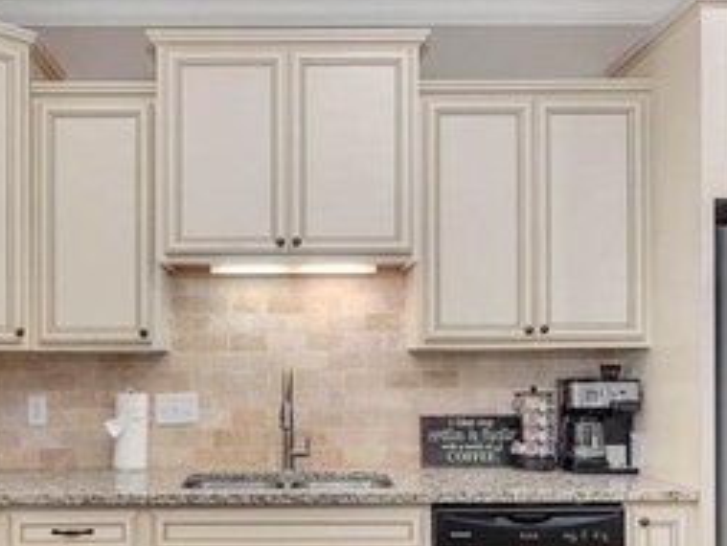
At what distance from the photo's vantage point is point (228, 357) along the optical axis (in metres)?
3.92

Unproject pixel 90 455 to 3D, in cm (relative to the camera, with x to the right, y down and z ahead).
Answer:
(-107, 72, 386)

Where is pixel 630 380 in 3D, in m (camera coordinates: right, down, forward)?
(1.00, 0.41, 3.78)

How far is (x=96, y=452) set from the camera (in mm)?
3868

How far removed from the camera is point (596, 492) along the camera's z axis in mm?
3236

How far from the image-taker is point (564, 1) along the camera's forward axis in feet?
13.5

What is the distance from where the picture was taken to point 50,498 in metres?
3.16

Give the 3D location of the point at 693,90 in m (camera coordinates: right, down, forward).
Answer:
(1.07, -0.58, 3.38)

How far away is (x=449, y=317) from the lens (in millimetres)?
3676

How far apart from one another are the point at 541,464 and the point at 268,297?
4.04 ft

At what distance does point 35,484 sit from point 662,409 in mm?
2214

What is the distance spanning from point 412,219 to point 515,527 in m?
1.12

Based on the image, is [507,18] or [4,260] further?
[507,18]

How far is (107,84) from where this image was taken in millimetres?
3691

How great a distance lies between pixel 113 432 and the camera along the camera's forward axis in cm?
373

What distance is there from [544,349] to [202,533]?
4.82ft

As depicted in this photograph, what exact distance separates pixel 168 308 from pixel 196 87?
2.76 ft

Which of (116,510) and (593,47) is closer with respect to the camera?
(116,510)

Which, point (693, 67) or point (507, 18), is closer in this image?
point (693, 67)

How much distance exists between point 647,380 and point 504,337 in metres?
0.56

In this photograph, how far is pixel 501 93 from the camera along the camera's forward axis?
3765 millimetres
